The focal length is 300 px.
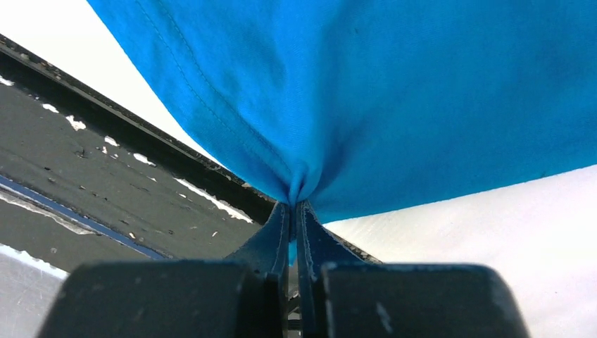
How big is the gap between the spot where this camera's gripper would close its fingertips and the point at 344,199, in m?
0.025

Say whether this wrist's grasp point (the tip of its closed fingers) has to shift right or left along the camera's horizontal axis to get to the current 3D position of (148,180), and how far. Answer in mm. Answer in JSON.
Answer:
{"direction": "left", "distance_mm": 74}

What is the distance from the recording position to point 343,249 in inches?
3.35

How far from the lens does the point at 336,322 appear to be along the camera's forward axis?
0.100 ft

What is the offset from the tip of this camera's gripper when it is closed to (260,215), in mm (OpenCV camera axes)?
(-18, 7, 10)

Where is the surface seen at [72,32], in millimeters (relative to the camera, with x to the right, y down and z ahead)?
(-90, -55, 121)

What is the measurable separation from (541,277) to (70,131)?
251mm

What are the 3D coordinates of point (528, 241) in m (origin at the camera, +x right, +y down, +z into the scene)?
(0.116, 0.035, 0.150)

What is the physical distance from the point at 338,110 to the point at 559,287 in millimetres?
158

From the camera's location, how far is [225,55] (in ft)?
0.388

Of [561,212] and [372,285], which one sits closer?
[372,285]

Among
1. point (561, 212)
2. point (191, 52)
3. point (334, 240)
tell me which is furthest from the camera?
point (561, 212)

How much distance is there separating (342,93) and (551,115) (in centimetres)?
8.1

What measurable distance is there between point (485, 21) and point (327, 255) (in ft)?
0.314

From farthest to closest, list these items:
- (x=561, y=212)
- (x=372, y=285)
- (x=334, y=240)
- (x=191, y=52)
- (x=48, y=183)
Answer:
(x=48, y=183) → (x=561, y=212) → (x=191, y=52) → (x=334, y=240) → (x=372, y=285)

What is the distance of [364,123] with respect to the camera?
0.413 ft

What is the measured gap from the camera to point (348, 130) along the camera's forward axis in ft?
0.418

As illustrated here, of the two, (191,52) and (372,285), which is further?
(191,52)

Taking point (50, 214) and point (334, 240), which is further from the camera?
point (50, 214)

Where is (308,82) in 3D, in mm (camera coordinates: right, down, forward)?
(4, -34, 118)

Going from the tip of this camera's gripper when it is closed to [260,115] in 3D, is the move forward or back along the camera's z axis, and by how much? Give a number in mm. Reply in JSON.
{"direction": "back", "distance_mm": 22}

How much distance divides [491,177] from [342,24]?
0.306 feet

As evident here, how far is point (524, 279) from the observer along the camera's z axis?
0.163 meters

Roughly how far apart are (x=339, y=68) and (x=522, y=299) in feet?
0.553

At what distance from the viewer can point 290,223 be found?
0.359 feet

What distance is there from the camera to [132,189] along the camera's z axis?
15.8cm

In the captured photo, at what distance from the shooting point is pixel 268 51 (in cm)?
11.6
